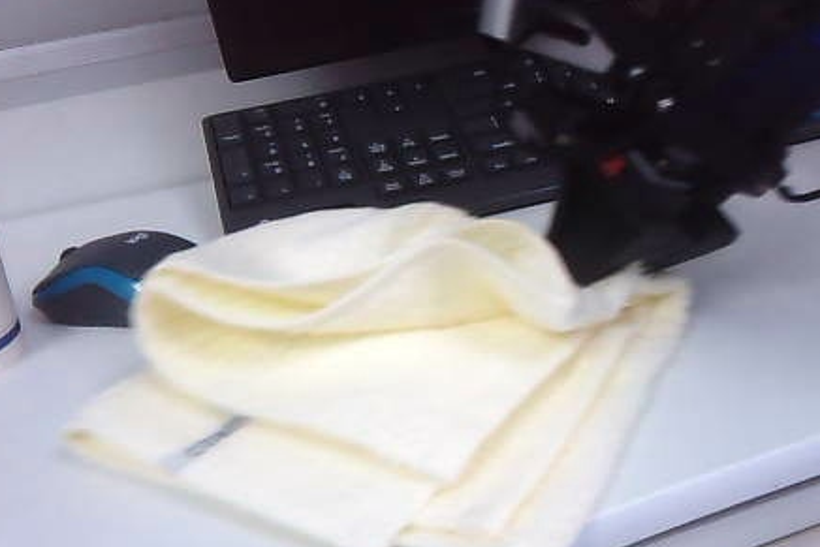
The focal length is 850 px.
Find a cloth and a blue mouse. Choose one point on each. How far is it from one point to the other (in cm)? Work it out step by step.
Cloth: pixel (373, 380), depth ≈ 32.3 cm
Blue mouse: pixel (89, 288), depth ≈ 41.4 cm
Gap across the image ≈ 15.3 cm
Depth gap = 41.4 − 32.3 = 9.1 cm
Total distance = √(gap across the image² + depth gap²) = √(15.3² + 9.1²) = 17.8 cm
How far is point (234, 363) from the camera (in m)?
0.330
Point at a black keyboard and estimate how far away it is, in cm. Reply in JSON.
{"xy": [410, 138], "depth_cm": 52.7}
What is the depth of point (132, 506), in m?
0.305
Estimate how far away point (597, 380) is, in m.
0.322
